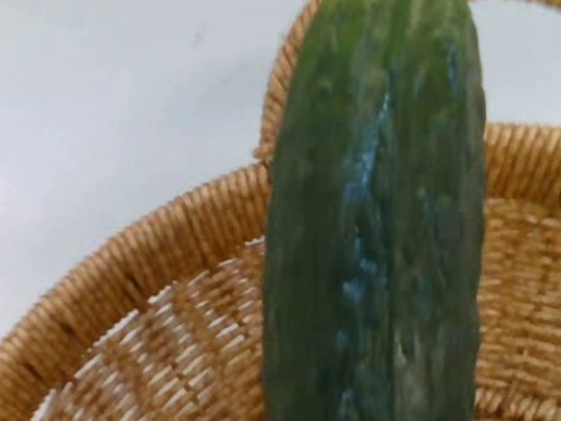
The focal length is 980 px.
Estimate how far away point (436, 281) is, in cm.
14.0
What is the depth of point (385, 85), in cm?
13.5
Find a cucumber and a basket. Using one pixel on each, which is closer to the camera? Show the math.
Cucumber: at (377, 163), depth ≈ 13.6 cm
Basket: at (113, 413), depth ≈ 29.0 cm
Depths: 13.6 < 29.0
Closer: cucumber
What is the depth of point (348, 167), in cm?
13.7
